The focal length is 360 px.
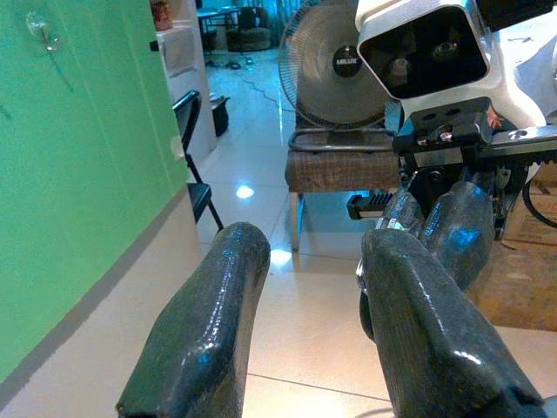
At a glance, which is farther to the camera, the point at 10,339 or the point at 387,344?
the point at 10,339

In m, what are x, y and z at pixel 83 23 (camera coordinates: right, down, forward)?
(-0.260, -0.244, 0.458)

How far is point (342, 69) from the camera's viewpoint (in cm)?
112.0

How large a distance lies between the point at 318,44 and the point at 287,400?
104.0 cm

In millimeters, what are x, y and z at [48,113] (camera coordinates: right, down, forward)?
(-276, -113, 413)

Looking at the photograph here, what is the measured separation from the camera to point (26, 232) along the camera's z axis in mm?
397

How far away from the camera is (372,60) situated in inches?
6.07

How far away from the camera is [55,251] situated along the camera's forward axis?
1.428ft

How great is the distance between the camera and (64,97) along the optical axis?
0.434 metres

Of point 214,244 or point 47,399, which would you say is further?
point 47,399

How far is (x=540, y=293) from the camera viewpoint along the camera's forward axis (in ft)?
3.200

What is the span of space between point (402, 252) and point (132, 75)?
0.589 metres

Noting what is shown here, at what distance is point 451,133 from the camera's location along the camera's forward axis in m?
0.150

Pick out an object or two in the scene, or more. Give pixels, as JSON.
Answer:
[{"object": "standing fan", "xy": [345, 63]}]

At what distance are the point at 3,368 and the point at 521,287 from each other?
1.141 m

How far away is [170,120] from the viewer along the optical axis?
2.221ft

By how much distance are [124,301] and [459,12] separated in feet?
2.006

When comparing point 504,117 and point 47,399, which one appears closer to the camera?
point 504,117
